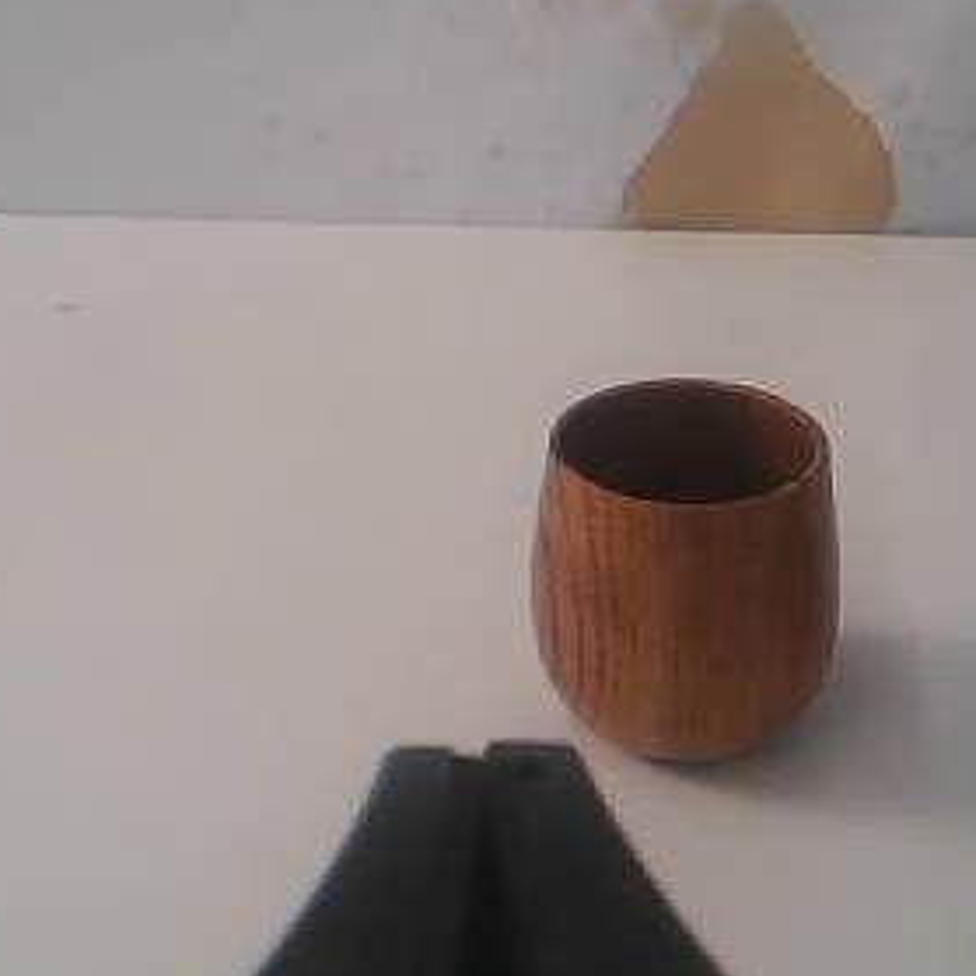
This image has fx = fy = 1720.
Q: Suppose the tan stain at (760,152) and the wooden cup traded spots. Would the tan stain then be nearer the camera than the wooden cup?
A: Yes
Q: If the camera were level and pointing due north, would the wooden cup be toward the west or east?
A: East
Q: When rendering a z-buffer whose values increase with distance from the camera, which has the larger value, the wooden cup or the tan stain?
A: The tan stain
